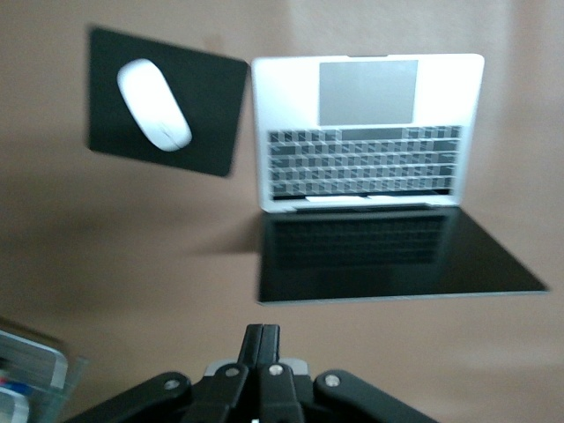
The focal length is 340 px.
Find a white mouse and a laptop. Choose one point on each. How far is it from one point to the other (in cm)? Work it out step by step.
White mouse: at (147, 96), depth ≈ 43.3 cm
Laptop: at (357, 132), depth ≈ 47.5 cm
Difference across the image ≈ 27.8 cm
Depth difference = 47.5 - 43.3 = 4.2 cm
Distance = sqrt(difference across the image^2 + depth difference^2) = sqrt(27.8^2 + 4.2^2) = 28.1 cm
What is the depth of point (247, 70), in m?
0.446
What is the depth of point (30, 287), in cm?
55.2
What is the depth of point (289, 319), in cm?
59.5
